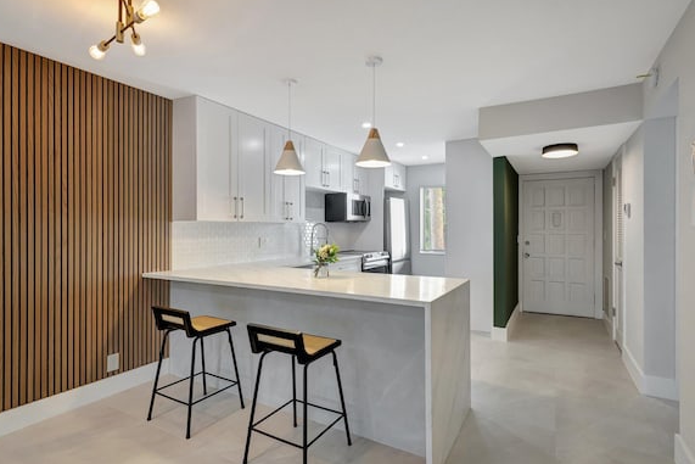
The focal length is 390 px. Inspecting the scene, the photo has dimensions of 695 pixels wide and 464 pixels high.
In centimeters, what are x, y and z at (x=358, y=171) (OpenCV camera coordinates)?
(17, -95, 610)

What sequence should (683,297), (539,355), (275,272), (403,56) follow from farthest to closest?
(539,355), (275,272), (403,56), (683,297)

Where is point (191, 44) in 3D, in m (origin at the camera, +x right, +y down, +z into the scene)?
(-0.99, -1.19, 2.49)

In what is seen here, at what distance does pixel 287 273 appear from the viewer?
3264mm

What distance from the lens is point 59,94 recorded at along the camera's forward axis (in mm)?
2832

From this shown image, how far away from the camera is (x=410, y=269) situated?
22.9 feet

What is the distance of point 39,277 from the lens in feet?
8.97

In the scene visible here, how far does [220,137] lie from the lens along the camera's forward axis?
3690 millimetres

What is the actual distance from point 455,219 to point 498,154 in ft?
3.37

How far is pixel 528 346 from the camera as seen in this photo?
4344 millimetres

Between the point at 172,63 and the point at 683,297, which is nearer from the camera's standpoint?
the point at 683,297

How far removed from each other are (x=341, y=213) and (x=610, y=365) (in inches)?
144

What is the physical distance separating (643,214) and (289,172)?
2.88m

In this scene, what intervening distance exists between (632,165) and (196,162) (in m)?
3.91

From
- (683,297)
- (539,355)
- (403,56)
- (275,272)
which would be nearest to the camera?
(683,297)

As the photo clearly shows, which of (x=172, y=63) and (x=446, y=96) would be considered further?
(x=446, y=96)

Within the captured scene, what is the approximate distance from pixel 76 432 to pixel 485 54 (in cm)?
367

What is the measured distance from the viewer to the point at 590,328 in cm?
506

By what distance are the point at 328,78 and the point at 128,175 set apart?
72.7 inches

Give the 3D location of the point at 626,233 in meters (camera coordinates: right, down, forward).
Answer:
(2.71, 0.01, 3.74)

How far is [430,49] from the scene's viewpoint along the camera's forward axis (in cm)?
250

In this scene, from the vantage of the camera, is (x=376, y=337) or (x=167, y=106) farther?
(x=167, y=106)

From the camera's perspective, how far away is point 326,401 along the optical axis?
2708 millimetres
